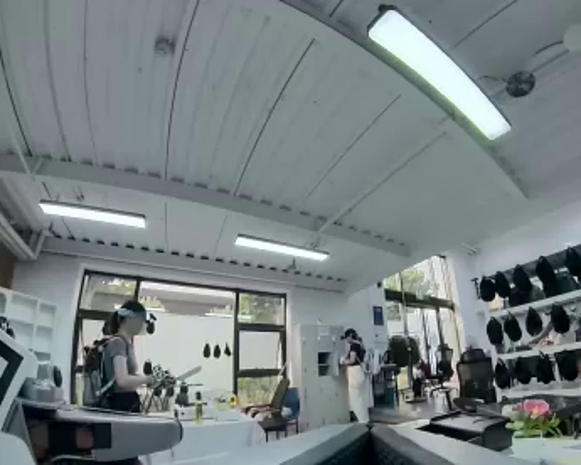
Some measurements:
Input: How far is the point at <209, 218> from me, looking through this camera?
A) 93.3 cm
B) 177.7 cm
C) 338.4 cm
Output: C
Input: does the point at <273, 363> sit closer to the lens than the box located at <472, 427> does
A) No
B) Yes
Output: A
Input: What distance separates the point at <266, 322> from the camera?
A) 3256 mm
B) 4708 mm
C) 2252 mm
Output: B
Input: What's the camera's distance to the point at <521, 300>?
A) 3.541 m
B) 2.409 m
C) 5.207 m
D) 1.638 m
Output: D
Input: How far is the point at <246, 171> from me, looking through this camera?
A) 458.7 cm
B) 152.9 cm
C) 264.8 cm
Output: C
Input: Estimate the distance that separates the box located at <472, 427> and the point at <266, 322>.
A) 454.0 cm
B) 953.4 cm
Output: A
